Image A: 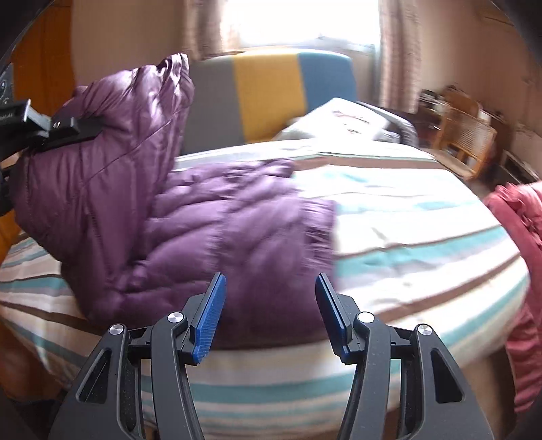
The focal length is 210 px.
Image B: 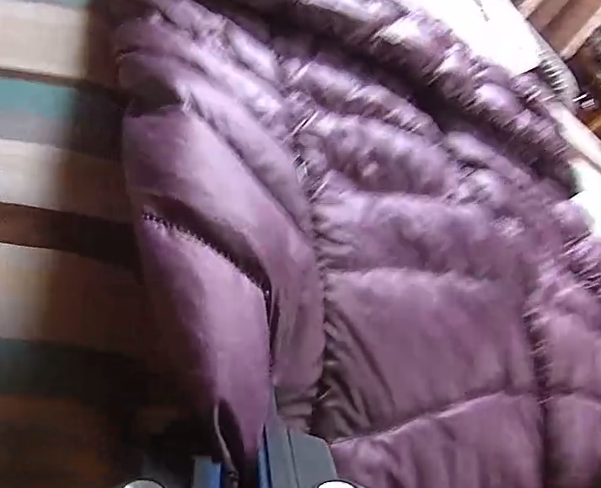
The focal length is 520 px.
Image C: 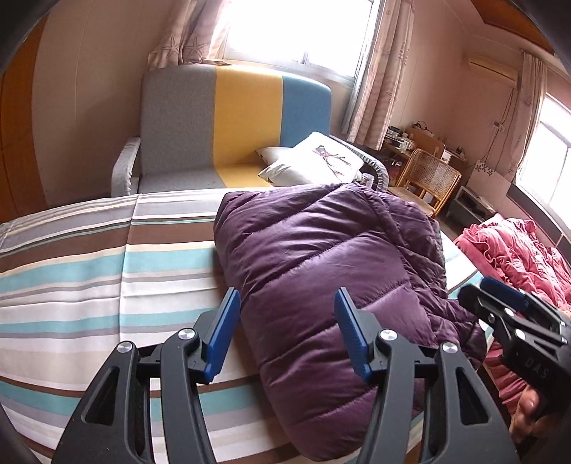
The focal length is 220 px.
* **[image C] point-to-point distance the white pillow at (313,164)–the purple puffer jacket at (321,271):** 736 mm
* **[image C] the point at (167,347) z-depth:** 65 mm
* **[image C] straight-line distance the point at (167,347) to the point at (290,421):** 106 mm
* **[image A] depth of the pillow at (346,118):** 756 mm
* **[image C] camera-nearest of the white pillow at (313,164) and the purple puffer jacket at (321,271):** the purple puffer jacket
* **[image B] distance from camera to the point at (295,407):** 143 mm
